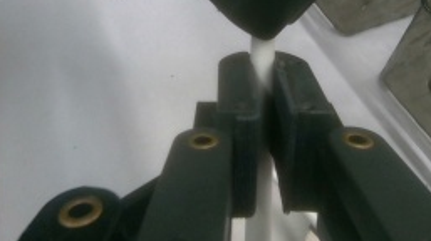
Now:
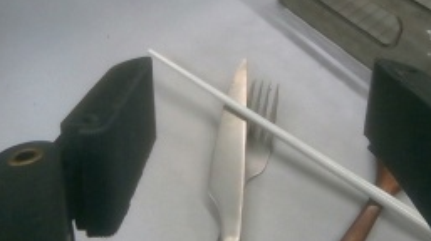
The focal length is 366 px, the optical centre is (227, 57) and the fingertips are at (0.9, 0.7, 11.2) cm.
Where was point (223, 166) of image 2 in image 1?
out of view
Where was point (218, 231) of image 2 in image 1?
out of view
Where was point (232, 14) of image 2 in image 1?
[324, 84]
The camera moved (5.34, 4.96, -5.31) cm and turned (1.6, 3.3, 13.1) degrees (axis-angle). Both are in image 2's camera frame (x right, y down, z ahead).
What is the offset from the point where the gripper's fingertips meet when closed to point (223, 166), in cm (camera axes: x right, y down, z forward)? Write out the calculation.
Same point in image 1: out of view, so can't triangulate
Depth ≈ 21.8 cm
Right of the camera = (x - centre x) * depth / focal length = (223 - 227) * 21.8 / 366 = -0.2 cm
Down from the camera = (y - centre y) * depth / focal length = (166 - 57) * 21.8 / 366 = 6.5 cm
Offset = (right, down, depth) - fingertips = (-0.2, 6.5, 21.8) - (0.9, 0.7, 11.2) = (-1.1, 5.8, 10.6) cm
Between the fingers? no
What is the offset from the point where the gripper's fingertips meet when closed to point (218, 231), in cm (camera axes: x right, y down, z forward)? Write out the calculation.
Same point in image 1: out of view, so can't triangulate
Depth ≈ 20.2 cm
Right of the camera = (x - centre x) * depth / focal length = (218 - 227) * 20.2 / 366 = -0.5 cm
Down from the camera = (y - centre y) * depth / focal length = (231 - 57) * 20.2 / 366 = 9.6 cm
Offset = (right, down, depth) - fingertips = (-0.5, 9.6, 20.2) - (0.9, 0.7, 11.2) = (-1.4, 8.9, 9.0) cm
Between the fingers? no
